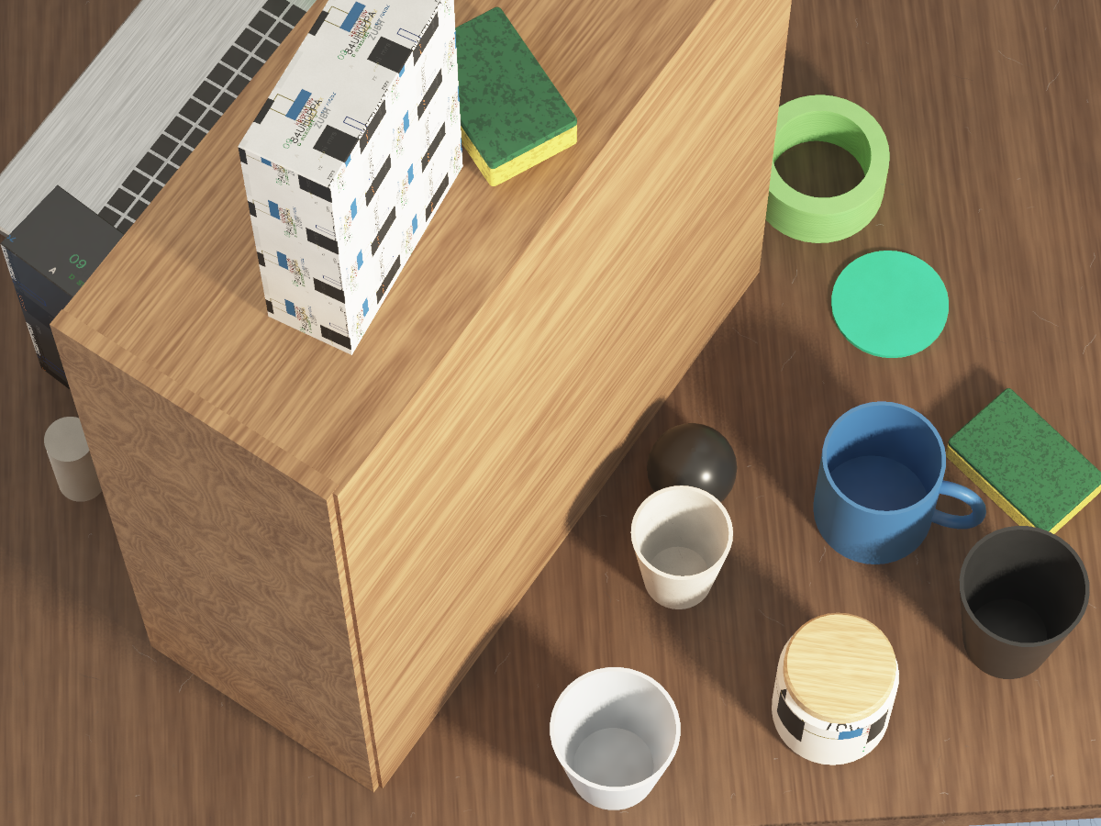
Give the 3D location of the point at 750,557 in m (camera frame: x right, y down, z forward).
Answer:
(0.149, 0.107, 2.512)

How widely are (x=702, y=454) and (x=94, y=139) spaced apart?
0.554 m

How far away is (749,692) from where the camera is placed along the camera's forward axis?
2.468 metres

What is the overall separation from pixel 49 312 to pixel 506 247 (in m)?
0.545

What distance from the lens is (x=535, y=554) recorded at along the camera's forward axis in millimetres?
2462

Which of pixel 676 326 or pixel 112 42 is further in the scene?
pixel 112 42

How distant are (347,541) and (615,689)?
44.3 centimetres

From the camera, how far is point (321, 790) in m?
2.438

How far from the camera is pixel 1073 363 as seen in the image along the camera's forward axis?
2576mm

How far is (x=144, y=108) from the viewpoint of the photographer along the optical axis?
8.714ft

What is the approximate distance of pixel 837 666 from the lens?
2.371m

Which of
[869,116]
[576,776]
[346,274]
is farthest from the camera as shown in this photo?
[869,116]

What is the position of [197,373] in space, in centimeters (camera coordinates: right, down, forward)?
(-20.6, -2.3, 197.7)

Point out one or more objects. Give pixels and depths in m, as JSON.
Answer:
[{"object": "mug", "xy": [884, 484], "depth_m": 2.532}]

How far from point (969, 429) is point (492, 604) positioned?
38.8 centimetres

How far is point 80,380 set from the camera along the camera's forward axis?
6.709ft

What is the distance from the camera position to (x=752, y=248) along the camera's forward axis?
8.348 feet

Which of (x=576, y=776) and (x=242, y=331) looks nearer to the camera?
(x=242, y=331)
